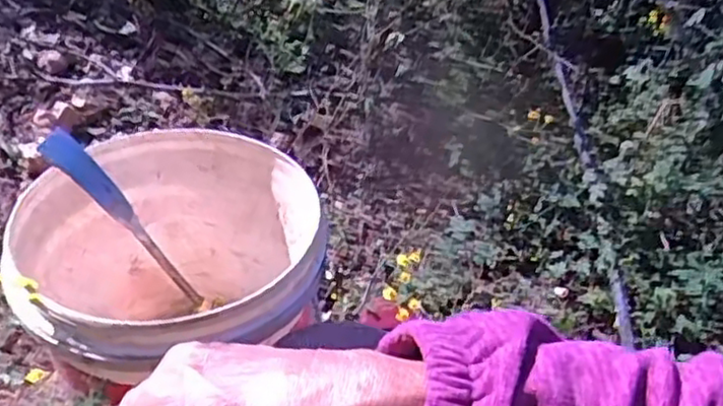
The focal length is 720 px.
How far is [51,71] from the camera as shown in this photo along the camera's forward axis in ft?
3.607

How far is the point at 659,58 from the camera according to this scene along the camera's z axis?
112.4 cm

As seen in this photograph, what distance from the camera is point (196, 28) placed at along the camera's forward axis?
47.95 inches

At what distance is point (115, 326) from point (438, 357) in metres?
0.285

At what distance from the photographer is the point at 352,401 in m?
0.309

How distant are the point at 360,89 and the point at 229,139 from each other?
406 millimetres

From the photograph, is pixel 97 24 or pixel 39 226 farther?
pixel 97 24

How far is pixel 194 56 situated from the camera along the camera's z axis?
1.223 meters

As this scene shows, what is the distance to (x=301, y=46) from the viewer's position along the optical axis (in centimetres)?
113.2

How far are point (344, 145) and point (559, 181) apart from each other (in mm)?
318

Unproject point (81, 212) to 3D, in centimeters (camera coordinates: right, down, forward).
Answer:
(-26.7, 0.9, 68.8)

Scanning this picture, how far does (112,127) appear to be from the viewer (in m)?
1.076

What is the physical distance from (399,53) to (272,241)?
1.393 feet

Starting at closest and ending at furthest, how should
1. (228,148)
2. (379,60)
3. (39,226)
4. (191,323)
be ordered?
(191,323) → (39,226) → (228,148) → (379,60)

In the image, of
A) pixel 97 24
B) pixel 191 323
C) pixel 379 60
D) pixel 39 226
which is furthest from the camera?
pixel 97 24

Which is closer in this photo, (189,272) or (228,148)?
(228,148)

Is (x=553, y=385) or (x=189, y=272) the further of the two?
(x=189, y=272)

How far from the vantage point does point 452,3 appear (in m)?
1.047

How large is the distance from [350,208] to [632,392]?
725 millimetres

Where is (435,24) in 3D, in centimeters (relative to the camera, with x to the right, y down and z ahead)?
(10.8, -26.1, 106.1)

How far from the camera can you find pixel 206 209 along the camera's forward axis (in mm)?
763

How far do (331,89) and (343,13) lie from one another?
11.5 centimetres

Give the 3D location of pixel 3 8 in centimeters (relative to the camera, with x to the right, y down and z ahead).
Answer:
(-58.7, -31.9, 118.7)
